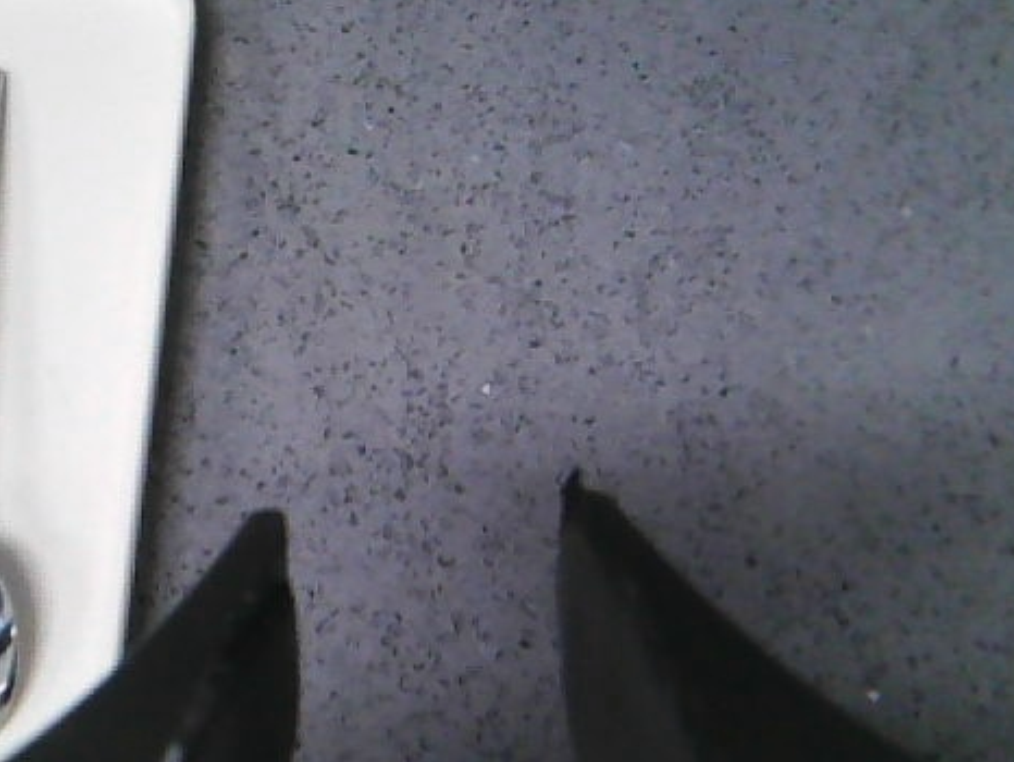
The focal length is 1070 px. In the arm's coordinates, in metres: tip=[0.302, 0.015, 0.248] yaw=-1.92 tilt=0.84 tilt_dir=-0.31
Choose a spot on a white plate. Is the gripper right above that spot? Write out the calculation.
White plate: at (88, 16)
Spot straight below the gripper: (463, 720)
Error right in the image ≈ -0.104 m
Error up in the image ≈ 0.195 m
Image right, in the arm's axes = (cos(yaw), sin(yaw)) = (cos(-1.92), sin(-1.92)) = (-0.342, -0.940)
Image up, in the arm's axes = (-sin(yaw), cos(yaw)) = (0.940, -0.342)
Move = error right · image right + error up · image up = -0.104 · (-0.342, -0.940) + 0.195 · (0.940, -0.342) = (0.219, 0.031) m
Target = tip + move = (0.302, 0.015) + (0.219, 0.031) = (0.521, 0.046) m
Length of the move = √(0.219² + 0.031²) = 0.221 m
Lined up (within 0.02 m)? 0.221 ≥ 0.02, so no
